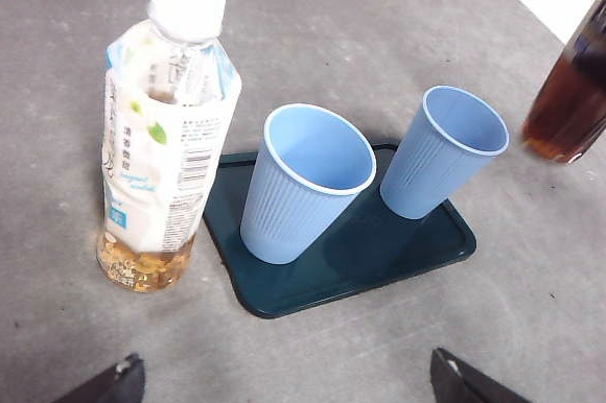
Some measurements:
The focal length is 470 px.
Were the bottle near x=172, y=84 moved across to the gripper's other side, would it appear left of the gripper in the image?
no
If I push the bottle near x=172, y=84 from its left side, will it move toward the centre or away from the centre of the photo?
toward the centre
